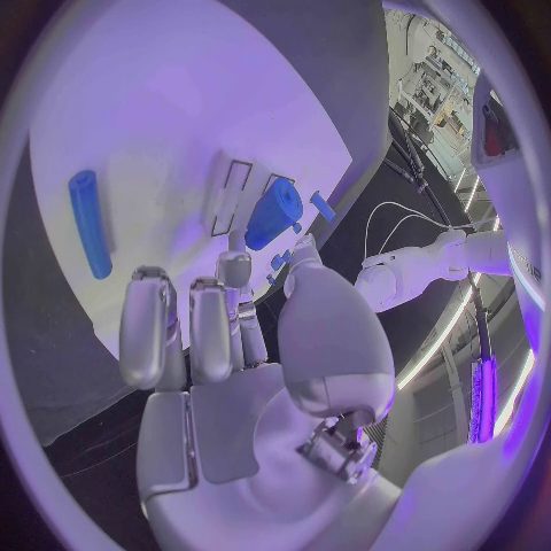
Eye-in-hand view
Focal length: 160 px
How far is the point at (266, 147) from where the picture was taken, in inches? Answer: about 4.3 in
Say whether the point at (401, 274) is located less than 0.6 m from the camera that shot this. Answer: yes
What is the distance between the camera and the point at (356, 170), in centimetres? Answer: about 31.6 cm
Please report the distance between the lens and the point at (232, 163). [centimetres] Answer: about 9.6 cm
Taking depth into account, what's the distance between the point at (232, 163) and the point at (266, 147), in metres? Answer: about 0.034 m
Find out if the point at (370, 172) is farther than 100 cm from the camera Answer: no
